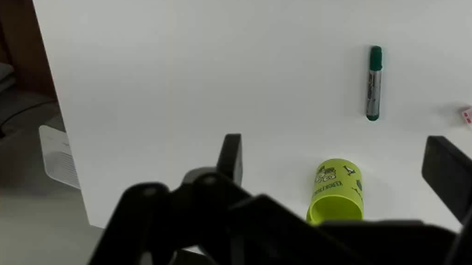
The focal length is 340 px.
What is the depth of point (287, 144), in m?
0.62
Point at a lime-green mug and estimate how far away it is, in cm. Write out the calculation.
Position in the image: (338, 193)
Opposite edges: (313, 191), (361, 191)
Size in the image = 361 - 313 = 48 px
Physical size: about 8.0 cm
Depth = focal length * physical size / size in the image = 340 * 8.0 / 48 = 56.7 cm
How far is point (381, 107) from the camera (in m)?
0.55
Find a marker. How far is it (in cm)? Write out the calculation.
Position in the image: (375, 62)
Opposite edges: (372, 120), (376, 45)
Size in the image = sqrt((376 - 372)^2 + (120 - 45)^2) = 75 px
Physical size: about 11.9 cm
Depth = focal length * physical size / size in the image = 340 * 11.9 / 75 = 53.9 cm
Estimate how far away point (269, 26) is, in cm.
52.0
